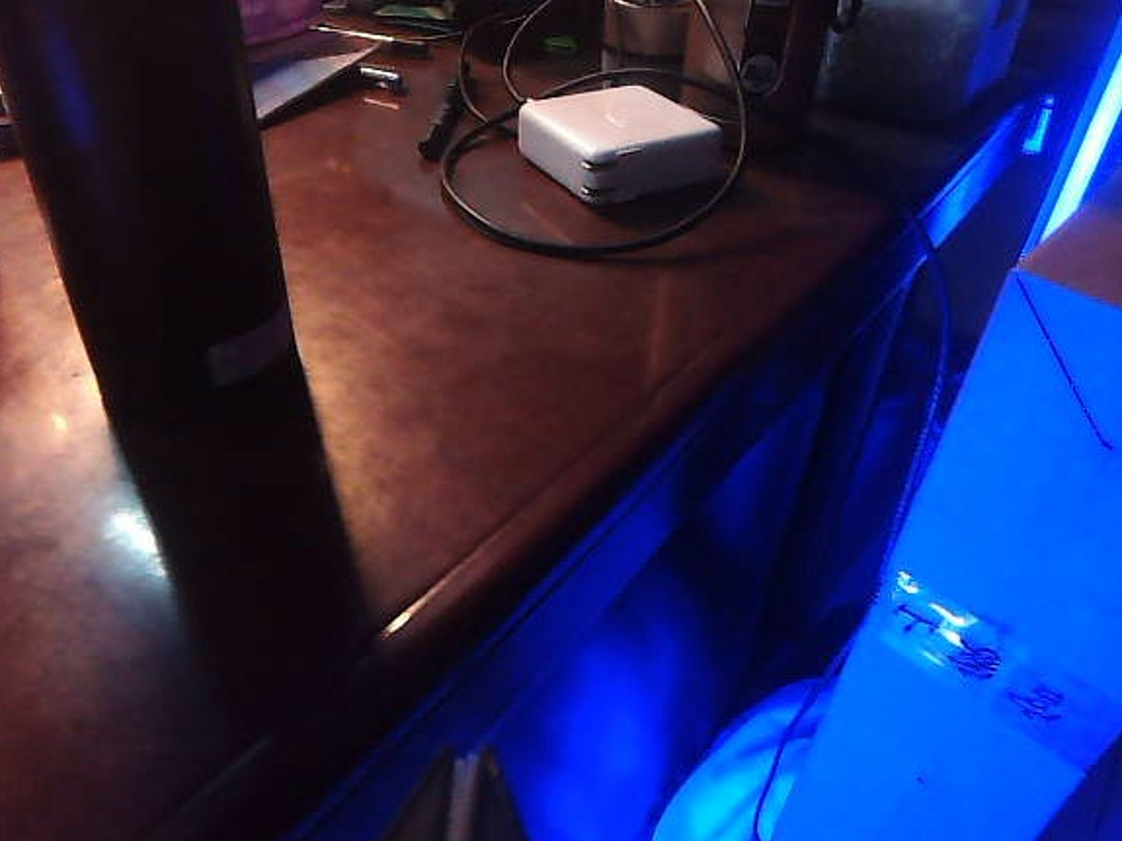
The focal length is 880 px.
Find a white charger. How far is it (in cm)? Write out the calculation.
Pixel: (621, 143)
Opposite edges: (528, 158), (719, 127)
Size in pixels = √((719 − 528)² + (158 − 127)²) = 193 px
Real size ≈ 9.7 cm
Depth = focal length × real size / size in pixels = 880 × 9.7 / 193 = 44.2 cm
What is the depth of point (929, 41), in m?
0.507
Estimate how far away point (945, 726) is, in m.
0.448
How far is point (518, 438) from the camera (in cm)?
28.7
